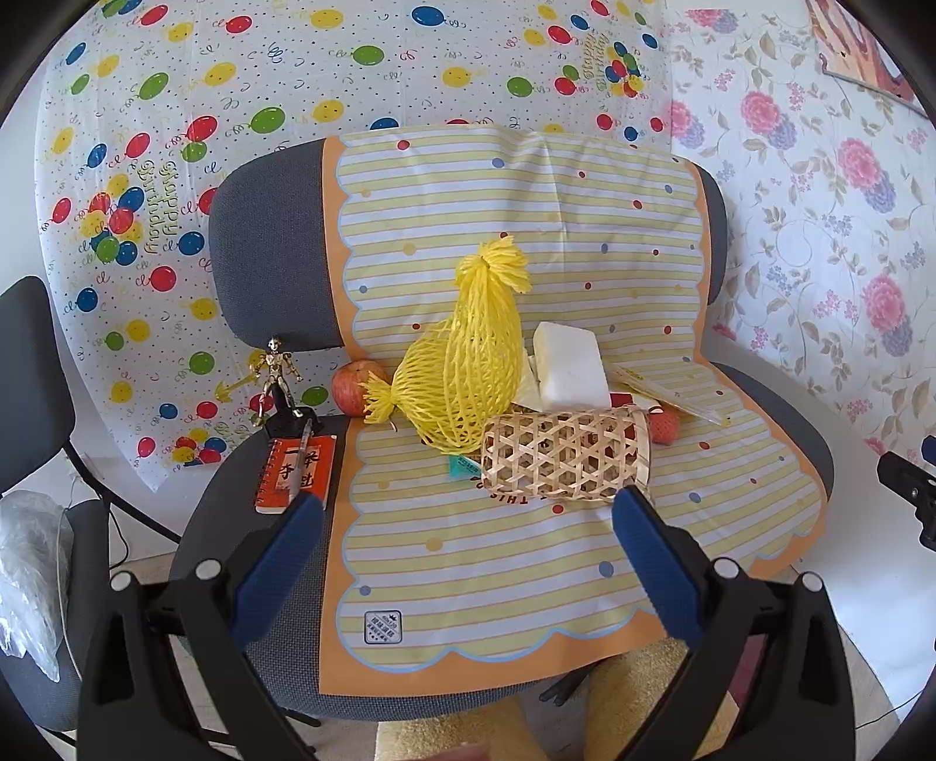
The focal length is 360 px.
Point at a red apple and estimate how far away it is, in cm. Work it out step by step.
Pixel: (349, 379)
Opposite edges: (339, 408), (373, 361)
Apparent size = √((373 − 339)² + (408 − 361)²) = 58 px
Actual size ≈ 7.4 cm
Distance = focal length × actual size ÷ apparent size = 360 × 7.4 ÷ 58 = 45.9 cm
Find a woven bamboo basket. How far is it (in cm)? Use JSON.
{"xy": [570, 455], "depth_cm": 27.3}
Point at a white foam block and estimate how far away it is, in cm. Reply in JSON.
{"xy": [570, 371], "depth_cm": 35.6}
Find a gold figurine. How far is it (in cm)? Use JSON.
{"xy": [274, 357], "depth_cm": 40.0}
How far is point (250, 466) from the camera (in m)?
0.359
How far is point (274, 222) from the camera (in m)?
0.361
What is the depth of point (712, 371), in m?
0.508
